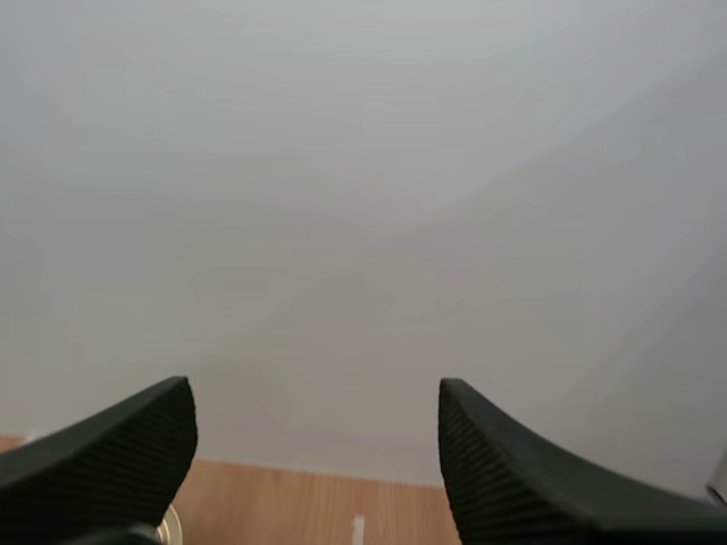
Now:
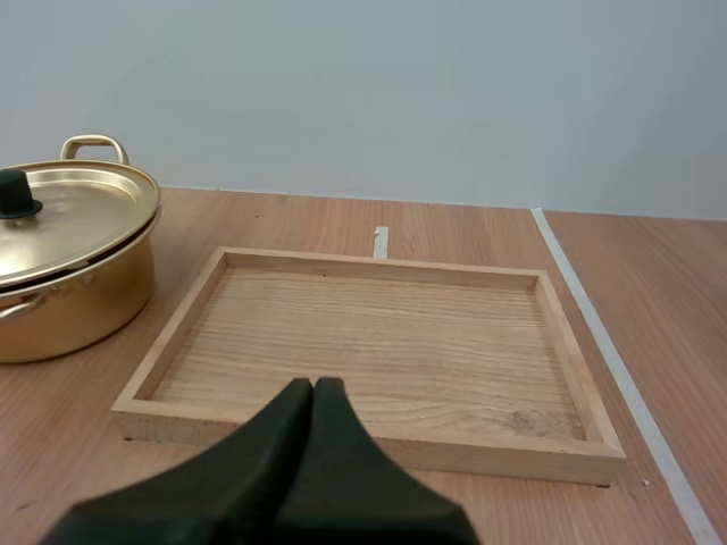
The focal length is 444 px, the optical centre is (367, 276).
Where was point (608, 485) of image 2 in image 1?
out of view
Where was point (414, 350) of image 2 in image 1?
out of view
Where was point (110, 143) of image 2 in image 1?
hidden
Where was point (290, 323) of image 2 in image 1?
out of view
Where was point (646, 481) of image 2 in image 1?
out of view
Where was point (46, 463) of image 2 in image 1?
out of view
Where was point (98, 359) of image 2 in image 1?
out of view
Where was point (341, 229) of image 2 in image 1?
[325, 520]
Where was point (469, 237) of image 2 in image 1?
[435, 533]
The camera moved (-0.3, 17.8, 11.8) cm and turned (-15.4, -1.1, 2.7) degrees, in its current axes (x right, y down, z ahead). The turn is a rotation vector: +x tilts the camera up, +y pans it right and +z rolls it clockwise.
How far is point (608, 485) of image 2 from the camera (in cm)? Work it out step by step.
Same point in image 1: out of view, so can't triangulate
Estimated depth ~ 22.7 cm
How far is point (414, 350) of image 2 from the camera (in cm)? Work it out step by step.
Same point in image 1: out of view, so can't triangulate
Estimated depth ~ 29.1 cm
